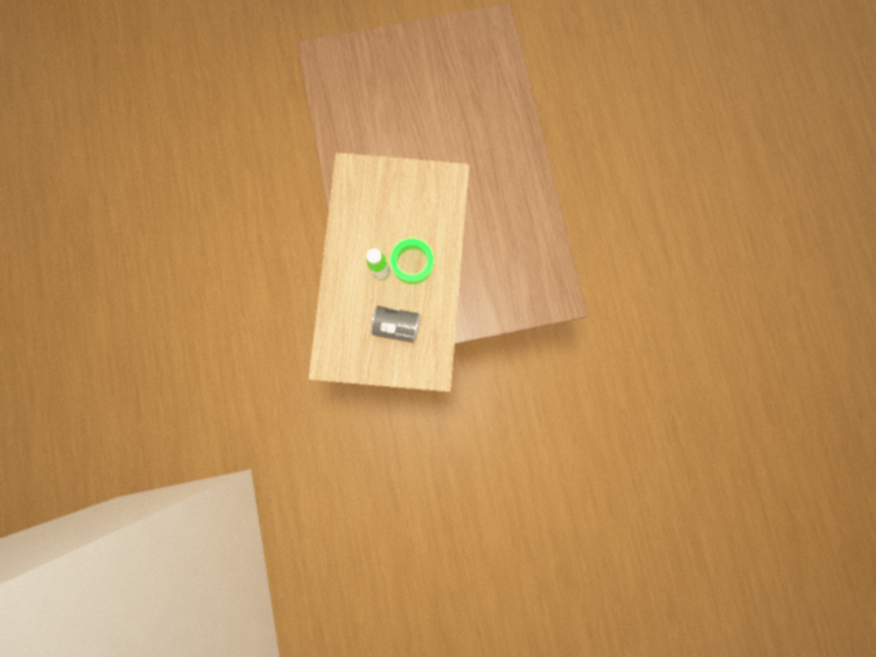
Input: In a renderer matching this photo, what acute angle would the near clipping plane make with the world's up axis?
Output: ~83 deg
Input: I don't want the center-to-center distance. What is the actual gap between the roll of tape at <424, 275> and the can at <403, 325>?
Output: ~7 cm
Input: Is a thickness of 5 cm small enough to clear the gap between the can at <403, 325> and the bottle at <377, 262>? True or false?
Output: true
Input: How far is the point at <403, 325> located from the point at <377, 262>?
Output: ~16 cm
